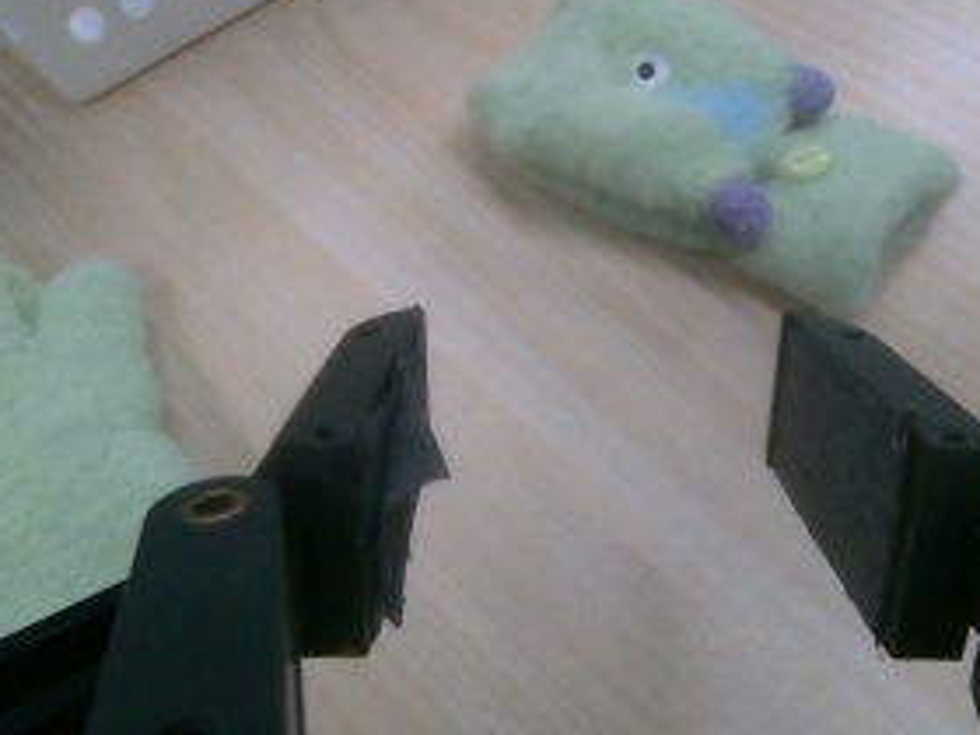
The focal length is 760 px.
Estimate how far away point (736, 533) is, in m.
0.154
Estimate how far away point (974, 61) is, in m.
0.228
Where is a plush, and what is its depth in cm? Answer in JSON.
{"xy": [652, 113], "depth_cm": 18.1}
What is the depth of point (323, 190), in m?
0.200
